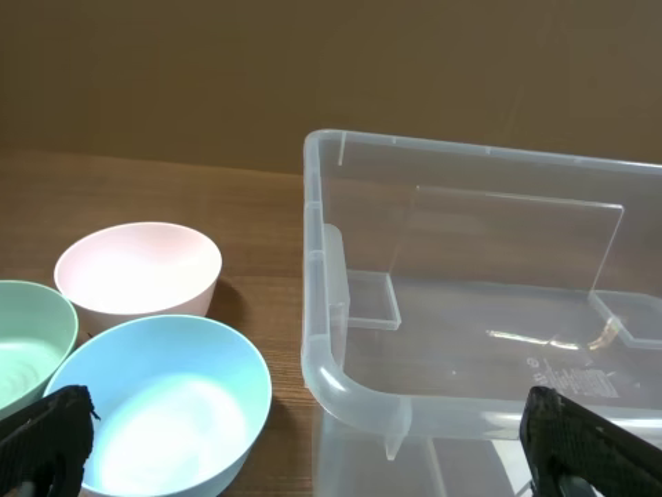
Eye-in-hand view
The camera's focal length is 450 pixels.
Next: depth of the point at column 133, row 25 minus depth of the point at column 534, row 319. 4.2in.
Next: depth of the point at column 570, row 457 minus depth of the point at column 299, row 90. -18.8in.
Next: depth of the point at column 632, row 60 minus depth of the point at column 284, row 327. 7.7in.
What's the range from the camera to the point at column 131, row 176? 21.8in.
